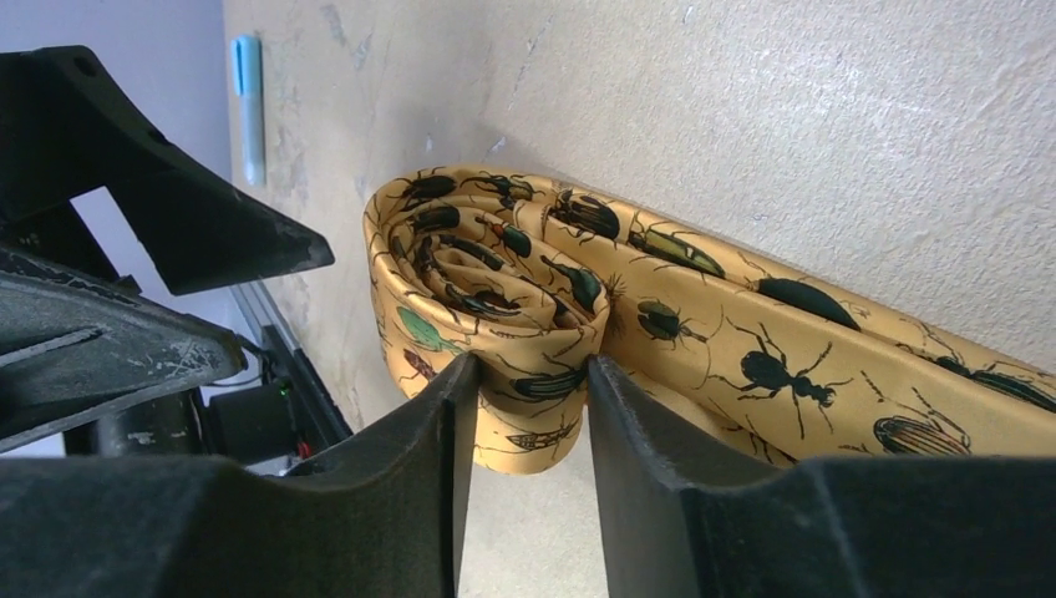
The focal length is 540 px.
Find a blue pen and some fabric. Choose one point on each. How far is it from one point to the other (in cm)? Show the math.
Blue pen: pixel (243, 44), depth ≈ 41.6 cm
Fabric: pixel (533, 273), depth ≈ 16.4 cm
Difference across the image ≈ 30.0 cm
Depth difference = 41.6 - 16.4 = 25.2 cm
Total distance = √(difference across the image² + depth difference²) = √(30.0² + 25.2²) = 39.2 cm
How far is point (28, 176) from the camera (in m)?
0.184
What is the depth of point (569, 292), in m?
0.155
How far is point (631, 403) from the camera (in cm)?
10.4
